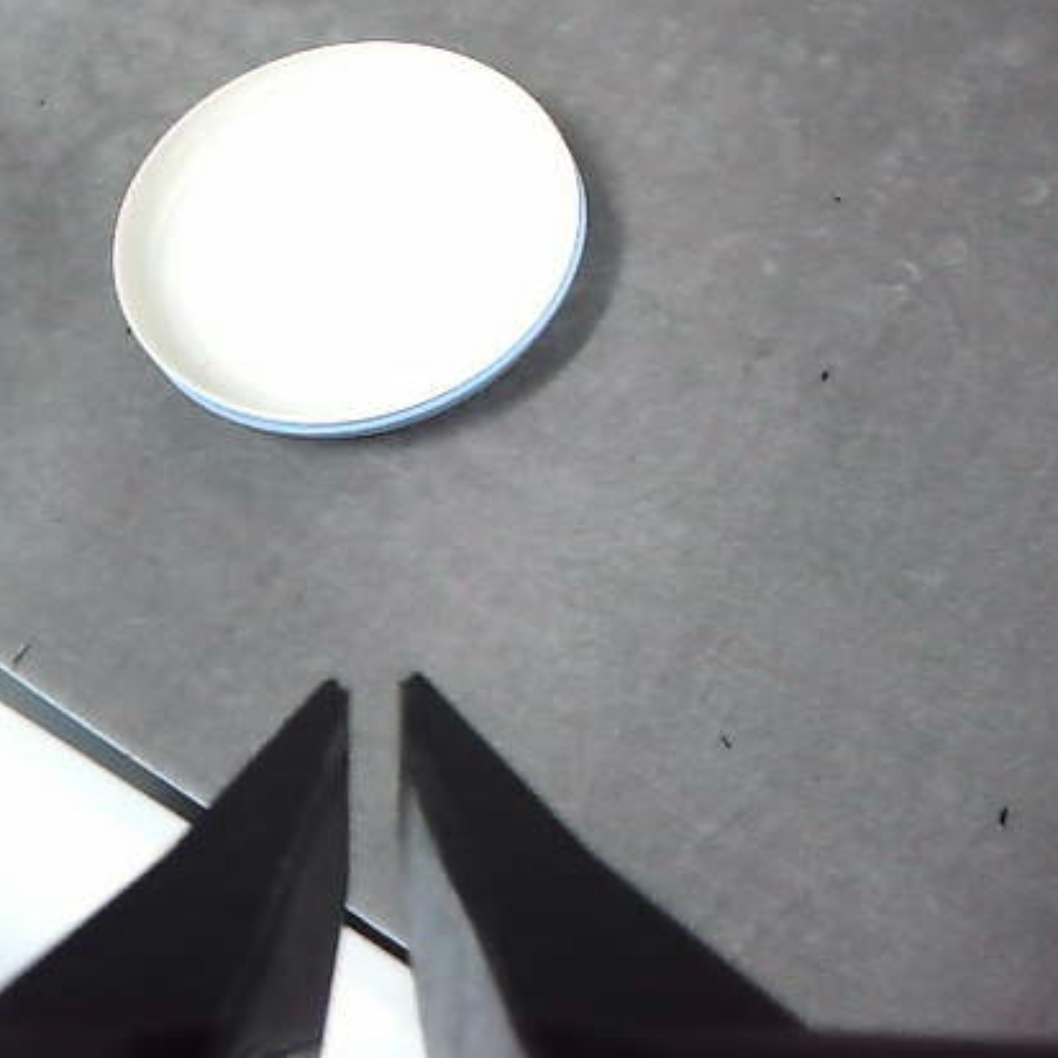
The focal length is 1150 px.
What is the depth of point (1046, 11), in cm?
50.2
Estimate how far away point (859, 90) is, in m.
0.504
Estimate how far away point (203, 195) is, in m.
0.550
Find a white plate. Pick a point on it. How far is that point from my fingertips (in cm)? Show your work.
Where the fingertips would meet: at (378, 716), depth: about 12.3 cm
White plate: at (352, 231), depth: about 51.7 cm
Ahead = object depth - fingertip depth = 51.7 - 12.3 = 39.4 cm
Right of the fingertips: about -0.9 cm
Down from the fingertips: about -12.3 cm
Straight-line distance = sqrt(ahead^2 + right^2 + down^2) = sqrt(39.4^2 + (-0.9)^2 + (-12.3)^2) = 41.3 cm
